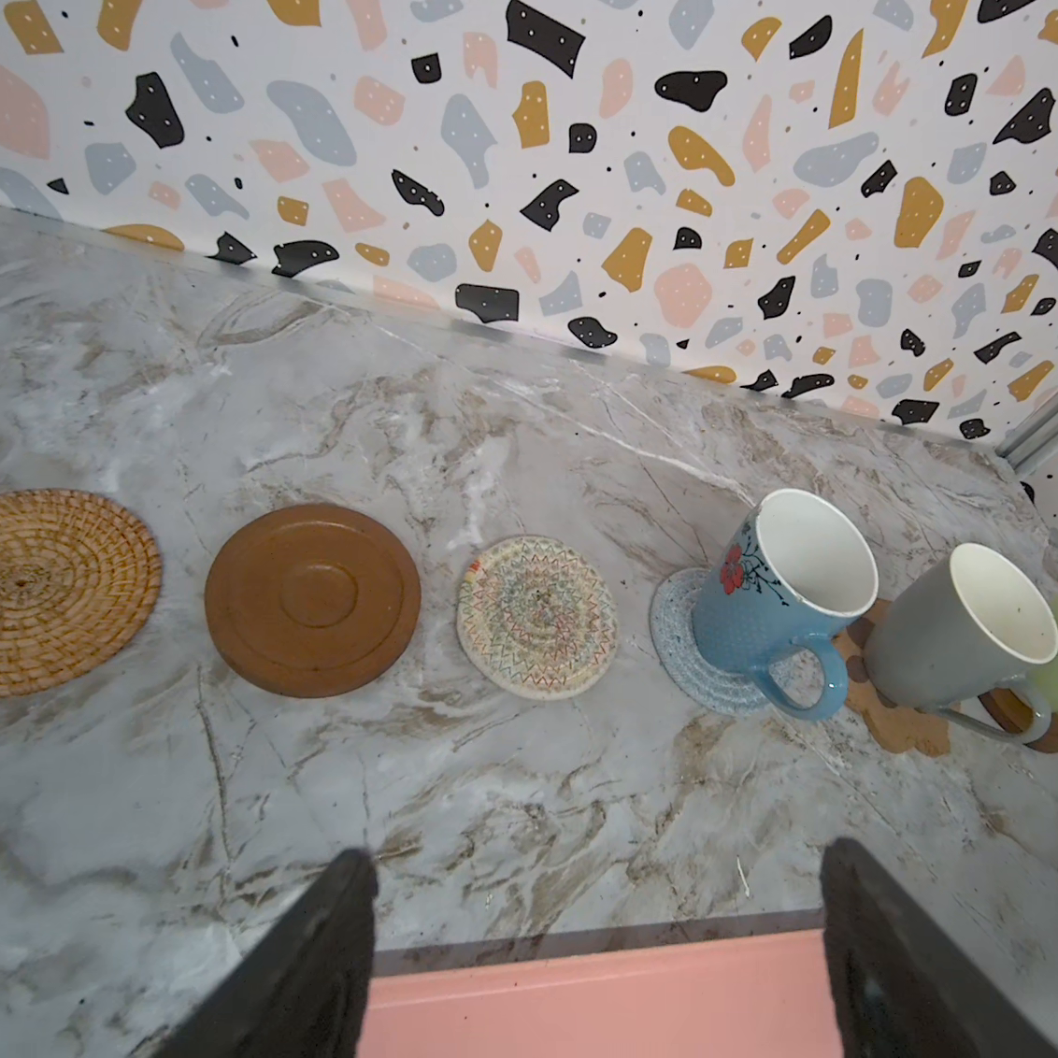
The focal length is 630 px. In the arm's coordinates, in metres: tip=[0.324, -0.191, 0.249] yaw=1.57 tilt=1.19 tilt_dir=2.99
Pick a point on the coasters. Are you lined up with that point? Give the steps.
Coasters: pixel (16, 592)
Going straight down, the gripper lands at: (384, 1027)
Gap right in the picture ≈ -0.202 m
Gap up in the picture ≈ 0.154 m
Picture right, in the arm's axes = (cos(yaw), sin(yaw)) = (cos(1.57), sin(1.57)) = (0.001, 1.000)
Picture up, in the arm's axes = (-sin(yaw), cos(yaw)) = (-1.000, 0.001)
Move = gap right * picture right + gap up * picture up = -0.202 * (0.001, 1.000) + 0.154 * (-1.000, 0.001) = (-0.154, -0.202) m
Goal = tip + move = (0.324, -0.191) + (-0.154, -0.202) = (0.170, -0.393) m
Distance to move = sqrt((-0.154)^2 + (-0.202)^2) = 0.254 m
Lined up (within 0.02 m)? 0.254 >= 0.02, so no
